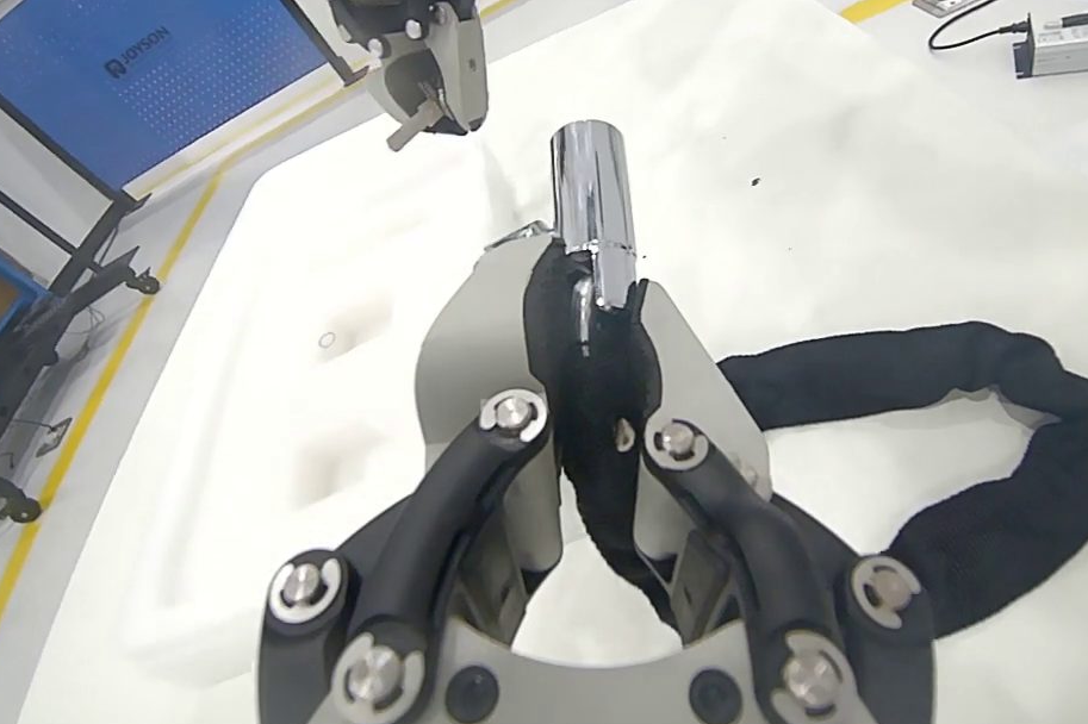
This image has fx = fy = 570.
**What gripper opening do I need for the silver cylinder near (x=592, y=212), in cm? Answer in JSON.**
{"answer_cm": 1.7}

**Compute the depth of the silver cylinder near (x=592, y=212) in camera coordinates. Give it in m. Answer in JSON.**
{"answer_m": 0.124}

